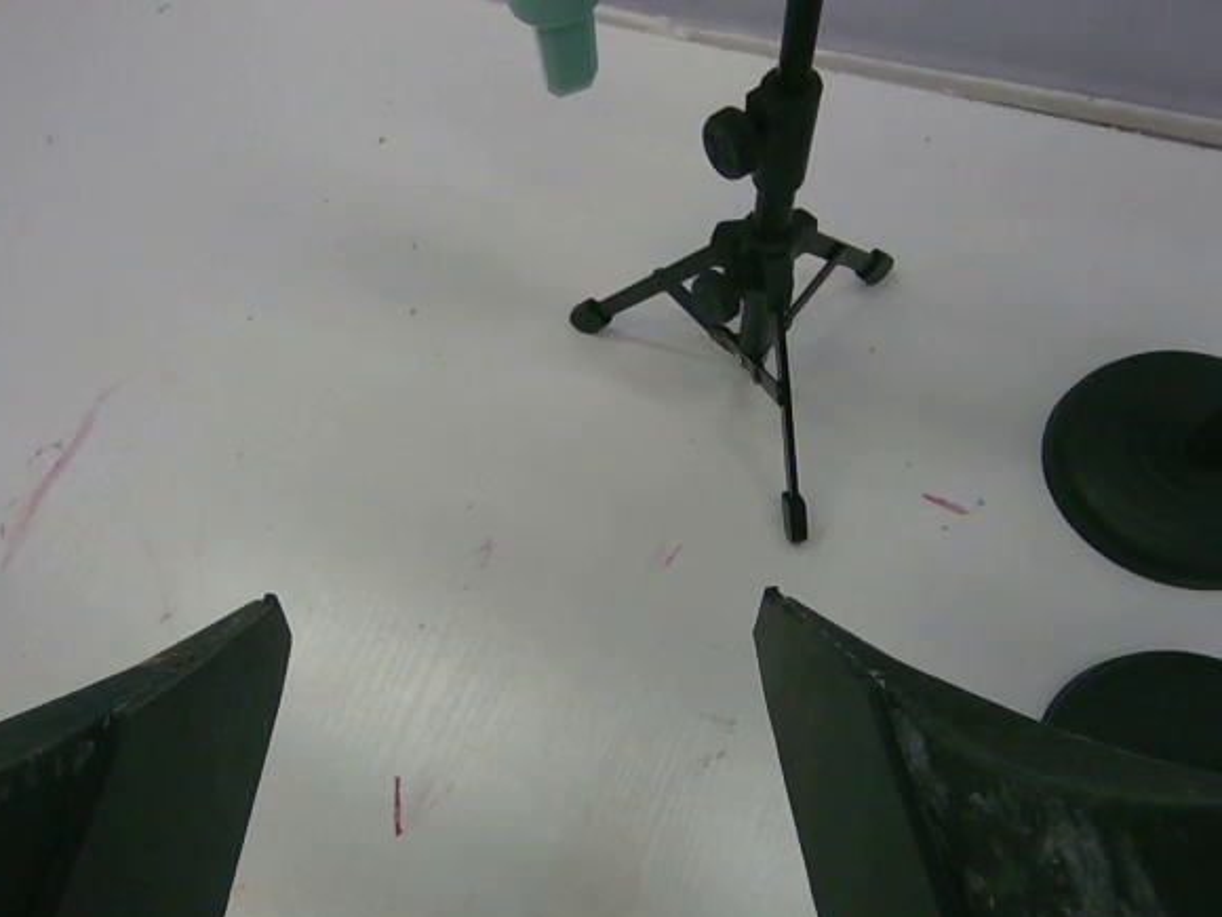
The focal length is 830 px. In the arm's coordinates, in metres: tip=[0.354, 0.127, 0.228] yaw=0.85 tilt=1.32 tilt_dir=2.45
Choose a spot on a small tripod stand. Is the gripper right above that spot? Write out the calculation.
Small tripod stand: at (742, 279)
Where the gripper would land: (600, 781)
Error right in the image ≈ 0.068 m
Error up in the image ≈ 0.174 m
Image right, in the arm's axes = (cos(yaw), sin(yaw)) = (cos(0.85), sin(0.85)) = (0.660, 0.751)
Image up, in the arm's axes = (-sin(yaw), cos(yaw)) = (-0.751, 0.660)
Move = error right · image right + error up · image up = 0.068 · (0.660, 0.751) + 0.174 · (-0.751, 0.660) = (-0.086, 0.166) m
Target = tip + move = (0.354, 0.127) + (-0.086, 0.166) = (0.268, 0.293) m
Distance to move = √((-0.086)² + 0.166²) = 0.187 m
Lined up (within 0.02 m)? 0.187 ≥ 0.02, so no
